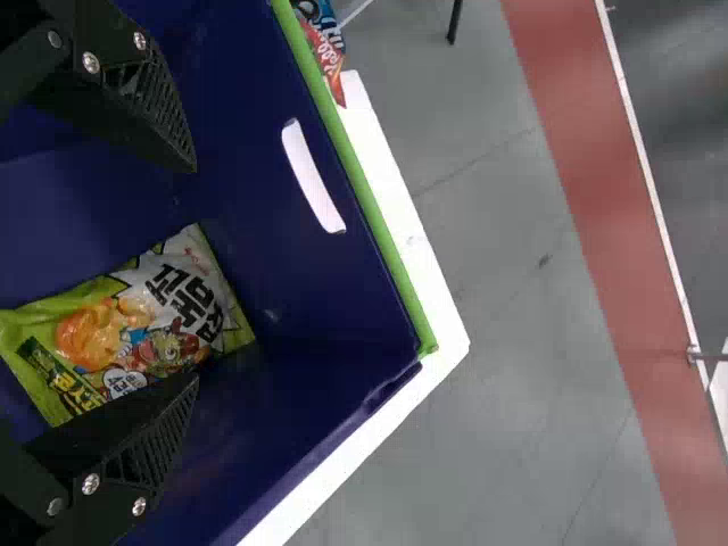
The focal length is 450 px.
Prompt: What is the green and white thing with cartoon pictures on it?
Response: A bag of snacks

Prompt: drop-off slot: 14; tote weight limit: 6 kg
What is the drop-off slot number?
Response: Slot 14

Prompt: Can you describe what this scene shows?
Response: A gripper with two black fingers is over a dark blue bin that holds a green and white snack bag. The bin has a green rim and rests on a white surface. Beyond it is a grey floor with a wide red stripe.

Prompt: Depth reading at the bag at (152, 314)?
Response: 19.9 inches.

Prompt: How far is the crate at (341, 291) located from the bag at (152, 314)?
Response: 8.9 inches.

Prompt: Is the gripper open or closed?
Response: The gripper is open.

